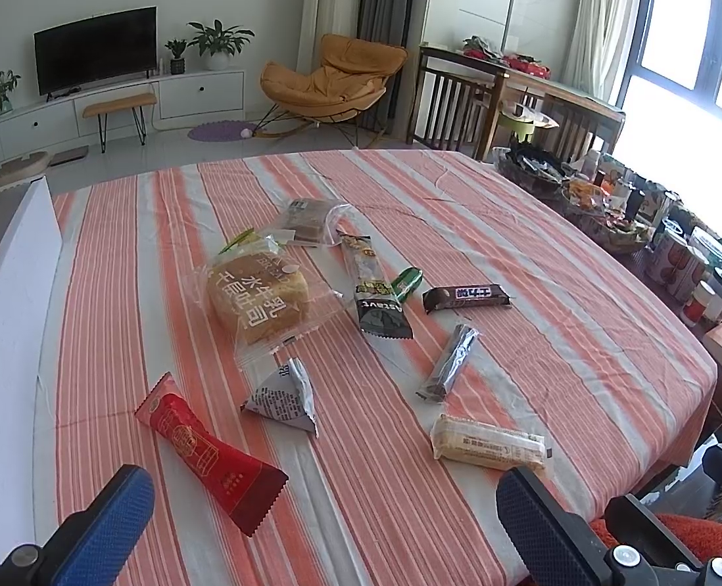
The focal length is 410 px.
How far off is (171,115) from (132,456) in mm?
2791

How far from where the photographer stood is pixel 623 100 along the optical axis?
2.53 m

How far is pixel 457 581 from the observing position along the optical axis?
0.671 ft

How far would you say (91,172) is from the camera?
1872mm

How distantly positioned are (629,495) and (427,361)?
23.9 cm

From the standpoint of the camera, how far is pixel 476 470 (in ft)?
0.90

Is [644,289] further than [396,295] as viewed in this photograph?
Yes

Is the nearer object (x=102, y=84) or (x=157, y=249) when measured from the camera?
(x=157, y=249)

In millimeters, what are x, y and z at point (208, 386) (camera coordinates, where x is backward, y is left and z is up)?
(-299, 121, -73)

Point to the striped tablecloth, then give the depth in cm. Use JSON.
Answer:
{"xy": [548, 268], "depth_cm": 54.2}

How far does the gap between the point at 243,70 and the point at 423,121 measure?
1.30 metres

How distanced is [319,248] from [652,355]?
456 millimetres

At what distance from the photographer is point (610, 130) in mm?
2523

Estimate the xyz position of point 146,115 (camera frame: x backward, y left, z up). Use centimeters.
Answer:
(-230.3, 140.4, 127.4)

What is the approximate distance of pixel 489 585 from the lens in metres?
0.20

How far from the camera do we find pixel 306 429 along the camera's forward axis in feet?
0.93

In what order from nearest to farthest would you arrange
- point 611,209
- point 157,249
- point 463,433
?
point 463,433 < point 157,249 < point 611,209

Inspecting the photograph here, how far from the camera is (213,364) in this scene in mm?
318
